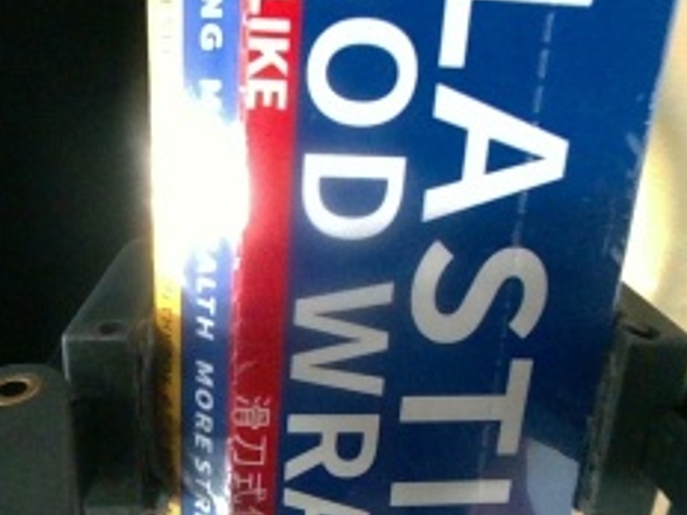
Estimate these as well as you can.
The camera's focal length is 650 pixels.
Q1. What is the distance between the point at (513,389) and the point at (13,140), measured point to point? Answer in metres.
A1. Close to 0.924 m.

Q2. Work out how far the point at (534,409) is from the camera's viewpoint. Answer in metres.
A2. Approximately 0.081 m.

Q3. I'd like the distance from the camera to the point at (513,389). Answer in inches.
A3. Roughly 3.1 in.

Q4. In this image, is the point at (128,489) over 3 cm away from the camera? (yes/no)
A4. yes

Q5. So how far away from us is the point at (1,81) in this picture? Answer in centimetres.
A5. 82.2 cm, roughly.

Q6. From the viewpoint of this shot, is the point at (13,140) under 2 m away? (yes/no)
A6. yes

